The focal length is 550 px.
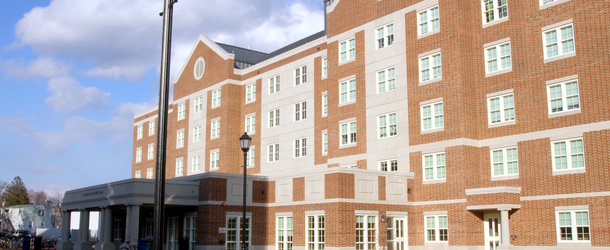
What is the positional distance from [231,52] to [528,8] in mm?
30130

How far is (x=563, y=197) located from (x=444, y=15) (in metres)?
11.7

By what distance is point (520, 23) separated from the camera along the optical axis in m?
29.0

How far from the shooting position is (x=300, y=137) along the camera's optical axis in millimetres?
41071

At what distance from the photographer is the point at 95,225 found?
64421 mm

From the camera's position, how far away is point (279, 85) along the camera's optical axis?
4411 cm

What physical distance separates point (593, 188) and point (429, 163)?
8.75 metres

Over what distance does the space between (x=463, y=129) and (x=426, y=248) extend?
6862mm

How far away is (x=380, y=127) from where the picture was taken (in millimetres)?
34263

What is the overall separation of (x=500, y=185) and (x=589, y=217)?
16.0 ft

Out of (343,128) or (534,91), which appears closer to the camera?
(534,91)

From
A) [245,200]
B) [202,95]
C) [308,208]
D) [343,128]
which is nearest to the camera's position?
[245,200]

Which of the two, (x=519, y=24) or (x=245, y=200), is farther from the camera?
(x=519, y=24)

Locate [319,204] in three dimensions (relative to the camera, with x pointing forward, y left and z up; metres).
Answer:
(29.97, -0.81, -4.27)

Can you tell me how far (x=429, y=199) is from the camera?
30870 mm

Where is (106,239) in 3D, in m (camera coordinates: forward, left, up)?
(34.21, 12.22, -7.05)

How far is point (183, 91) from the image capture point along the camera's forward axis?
54.4m

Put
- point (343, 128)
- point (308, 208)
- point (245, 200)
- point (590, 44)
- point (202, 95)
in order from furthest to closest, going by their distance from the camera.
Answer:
point (202, 95) → point (343, 128) → point (308, 208) → point (590, 44) → point (245, 200)

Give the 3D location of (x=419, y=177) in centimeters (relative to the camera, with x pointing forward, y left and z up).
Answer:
(3164, -654, -299)

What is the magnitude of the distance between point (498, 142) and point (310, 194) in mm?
10518

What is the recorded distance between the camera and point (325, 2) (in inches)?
1838

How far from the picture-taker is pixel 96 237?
206 feet

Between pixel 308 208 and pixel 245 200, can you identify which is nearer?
pixel 245 200
